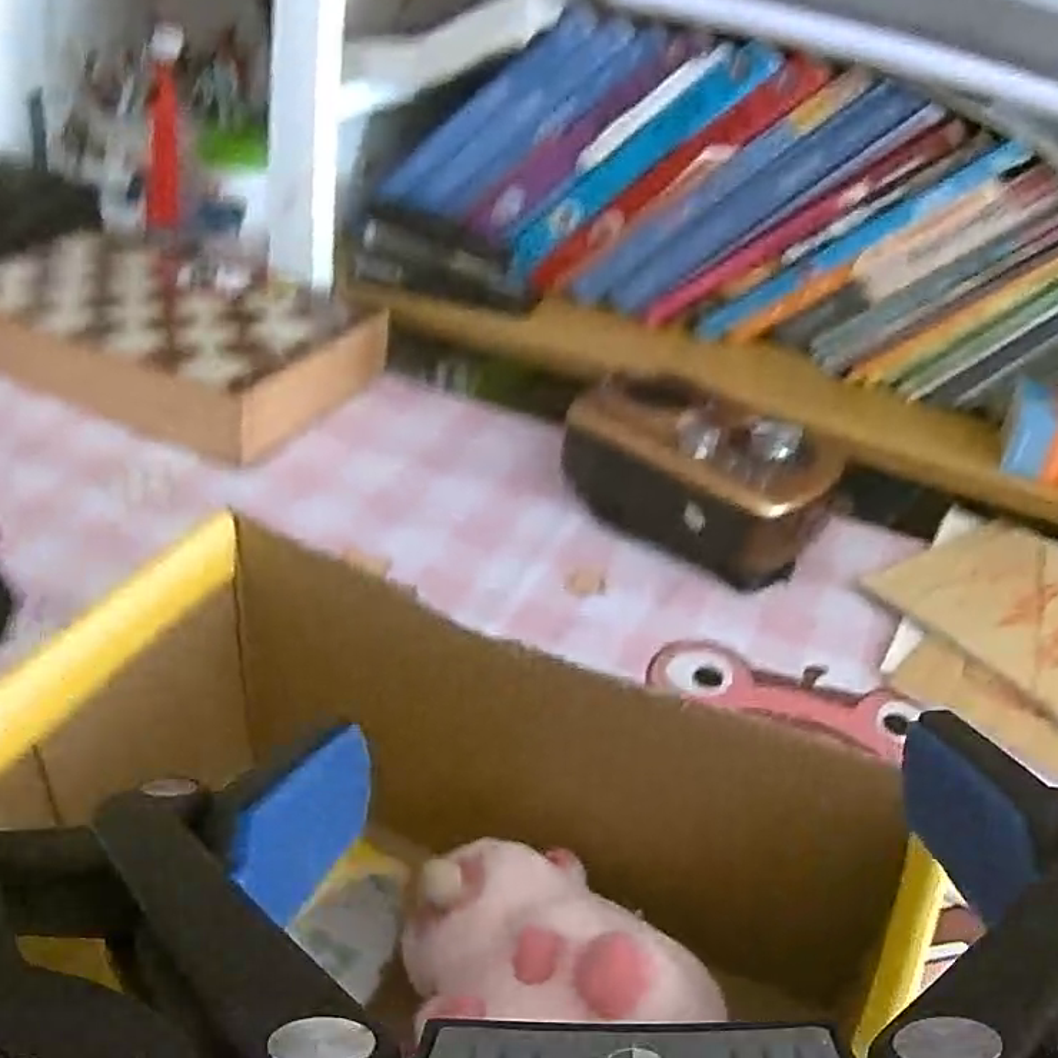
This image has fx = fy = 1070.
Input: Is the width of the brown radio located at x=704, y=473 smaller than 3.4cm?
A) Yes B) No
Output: B)
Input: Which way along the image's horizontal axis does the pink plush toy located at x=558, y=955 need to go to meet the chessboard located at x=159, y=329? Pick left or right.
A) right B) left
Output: B)
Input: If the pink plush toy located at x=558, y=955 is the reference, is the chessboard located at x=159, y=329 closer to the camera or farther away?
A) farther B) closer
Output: A)
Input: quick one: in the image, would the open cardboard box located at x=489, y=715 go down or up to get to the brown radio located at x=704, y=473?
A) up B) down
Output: A)
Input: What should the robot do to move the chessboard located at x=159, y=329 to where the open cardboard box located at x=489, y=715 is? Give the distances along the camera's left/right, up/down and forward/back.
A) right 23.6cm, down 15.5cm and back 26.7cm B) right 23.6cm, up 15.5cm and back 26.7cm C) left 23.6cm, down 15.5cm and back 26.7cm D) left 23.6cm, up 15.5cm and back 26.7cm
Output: A)
